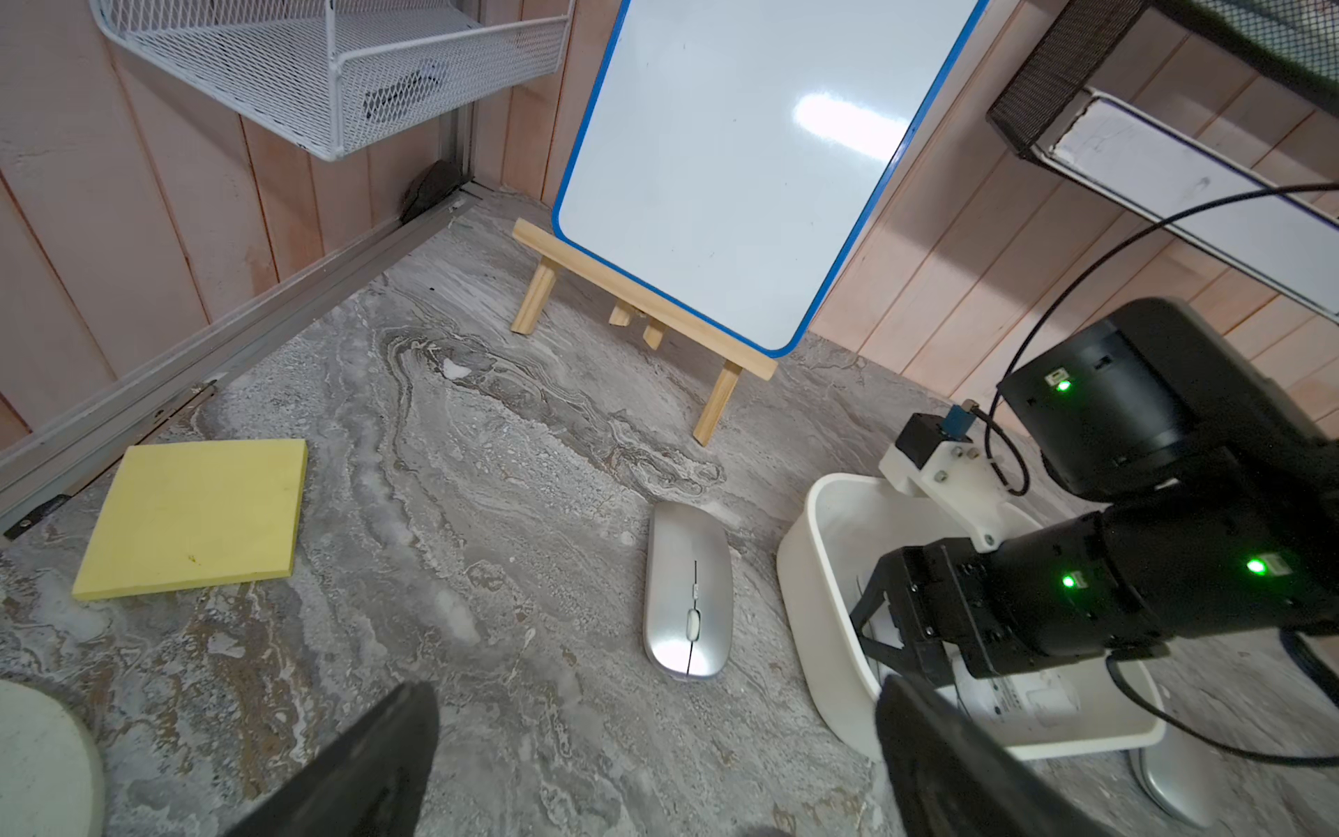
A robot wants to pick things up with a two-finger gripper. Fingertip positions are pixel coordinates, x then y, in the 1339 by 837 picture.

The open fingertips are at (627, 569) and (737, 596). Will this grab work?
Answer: Yes

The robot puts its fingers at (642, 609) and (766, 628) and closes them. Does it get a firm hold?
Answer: No

